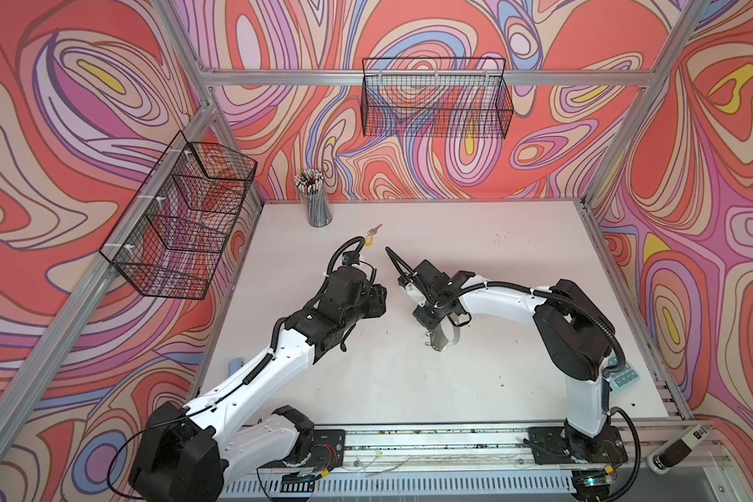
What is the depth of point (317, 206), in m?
1.102
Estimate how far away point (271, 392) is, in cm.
50.1
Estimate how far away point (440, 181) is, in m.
1.232
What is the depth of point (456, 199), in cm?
128.7
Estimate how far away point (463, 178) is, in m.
1.224
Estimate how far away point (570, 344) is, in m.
0.499
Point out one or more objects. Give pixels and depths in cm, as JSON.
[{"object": "metal cup of pens", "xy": [311, 184], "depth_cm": 103.6}]
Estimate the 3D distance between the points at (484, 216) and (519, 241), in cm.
15.3
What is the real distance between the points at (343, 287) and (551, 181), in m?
0.934
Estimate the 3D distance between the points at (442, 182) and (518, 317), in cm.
73.3
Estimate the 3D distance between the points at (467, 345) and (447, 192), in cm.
57.3
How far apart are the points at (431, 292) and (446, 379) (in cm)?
26.5
